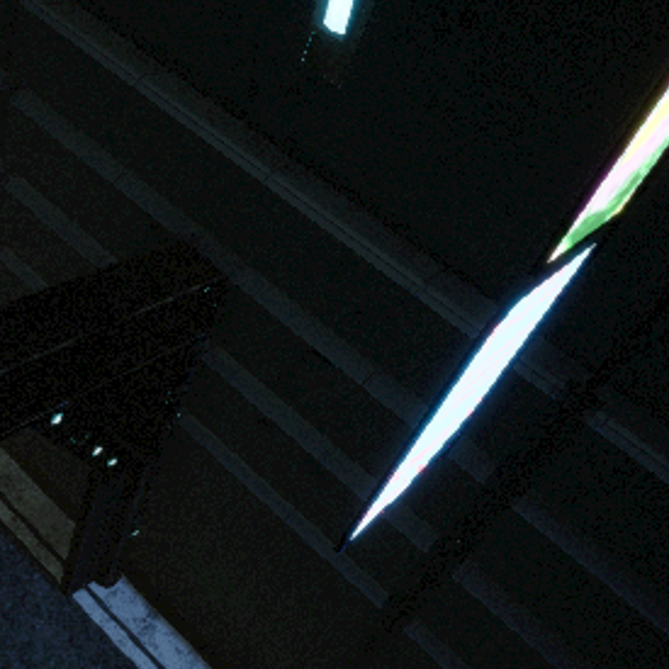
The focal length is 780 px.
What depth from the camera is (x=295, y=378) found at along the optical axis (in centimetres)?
664

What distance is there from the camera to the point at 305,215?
6.02 metres

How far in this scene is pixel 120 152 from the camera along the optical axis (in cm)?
691

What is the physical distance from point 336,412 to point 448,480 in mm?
1071

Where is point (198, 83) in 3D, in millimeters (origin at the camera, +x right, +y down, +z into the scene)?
(-1136, -2022, 6455)

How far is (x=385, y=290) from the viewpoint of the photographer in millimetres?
5842

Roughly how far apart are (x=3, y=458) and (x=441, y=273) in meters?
7.11

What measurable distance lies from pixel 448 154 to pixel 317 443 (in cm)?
273

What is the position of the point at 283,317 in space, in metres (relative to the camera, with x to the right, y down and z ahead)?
(-0.45, -0.12, 6.52)

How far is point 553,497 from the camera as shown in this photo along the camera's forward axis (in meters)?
5.63

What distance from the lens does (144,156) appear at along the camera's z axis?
22.2ft

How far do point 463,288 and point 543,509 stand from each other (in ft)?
5.67

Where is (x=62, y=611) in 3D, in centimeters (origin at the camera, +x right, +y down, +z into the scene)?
(-329, 336, 885)

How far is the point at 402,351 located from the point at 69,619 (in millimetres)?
5706

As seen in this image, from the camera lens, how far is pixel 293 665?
27.6 ft

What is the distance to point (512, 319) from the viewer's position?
13.1ft

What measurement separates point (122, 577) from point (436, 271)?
611 centimetres

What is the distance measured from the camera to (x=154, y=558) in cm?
927
